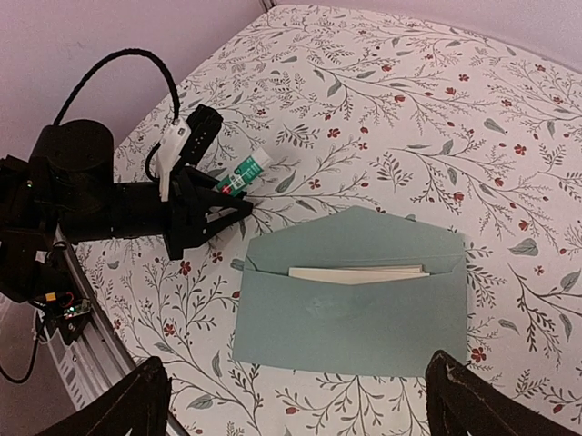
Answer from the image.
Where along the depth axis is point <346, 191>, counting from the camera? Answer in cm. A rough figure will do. 34 cm
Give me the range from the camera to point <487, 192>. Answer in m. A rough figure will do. 0.28 m
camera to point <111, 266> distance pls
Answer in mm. 397 mm
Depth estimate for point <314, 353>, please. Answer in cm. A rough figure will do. 26 cm
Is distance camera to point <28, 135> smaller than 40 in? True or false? true
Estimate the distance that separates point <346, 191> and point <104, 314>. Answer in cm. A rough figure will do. 36 cm
